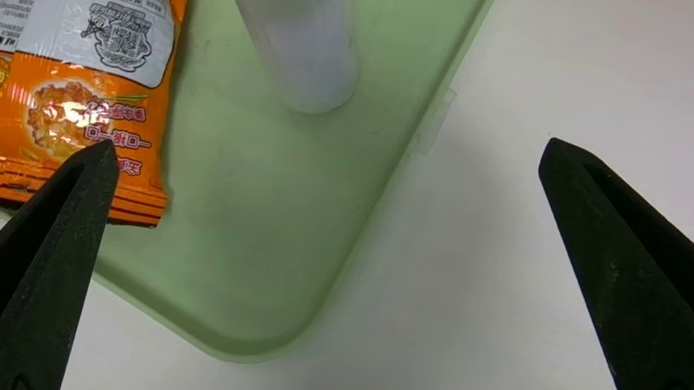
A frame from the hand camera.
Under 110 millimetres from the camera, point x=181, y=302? No
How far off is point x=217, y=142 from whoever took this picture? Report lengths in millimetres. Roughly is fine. 237
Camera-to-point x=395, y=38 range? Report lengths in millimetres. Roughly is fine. 242
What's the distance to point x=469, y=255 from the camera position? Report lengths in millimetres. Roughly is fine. 220
